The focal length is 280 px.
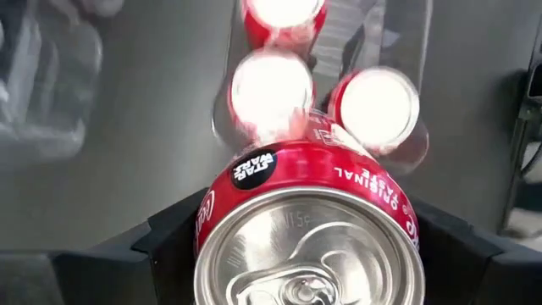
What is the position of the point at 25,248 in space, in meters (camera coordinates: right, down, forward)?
(-0.280, 0.105, 0.307)

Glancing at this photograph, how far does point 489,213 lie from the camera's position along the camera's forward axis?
326 millimetres

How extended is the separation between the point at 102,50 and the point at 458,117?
42.1cm

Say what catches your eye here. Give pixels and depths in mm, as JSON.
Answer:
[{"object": "red cylindrical metal soda can", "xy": [309, 233], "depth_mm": 67}]

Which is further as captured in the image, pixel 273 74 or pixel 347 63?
pixel 347 63

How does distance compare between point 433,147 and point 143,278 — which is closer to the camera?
point 143,278

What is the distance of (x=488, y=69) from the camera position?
0.324 metres

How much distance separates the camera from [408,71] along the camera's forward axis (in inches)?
12.59

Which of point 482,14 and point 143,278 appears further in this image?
point 482,14

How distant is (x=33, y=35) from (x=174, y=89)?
167 millimetres

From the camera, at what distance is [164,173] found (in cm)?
31.1

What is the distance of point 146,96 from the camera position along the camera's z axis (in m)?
0.309

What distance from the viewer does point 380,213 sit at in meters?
0.065

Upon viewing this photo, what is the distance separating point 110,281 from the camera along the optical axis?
4.7cm

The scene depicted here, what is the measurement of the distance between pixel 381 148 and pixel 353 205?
139 mm

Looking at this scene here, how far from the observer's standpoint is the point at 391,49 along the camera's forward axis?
0.319 m

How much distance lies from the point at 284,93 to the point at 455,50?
26.2 centimetres

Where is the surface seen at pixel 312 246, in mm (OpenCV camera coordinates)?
(9, 22, 68)
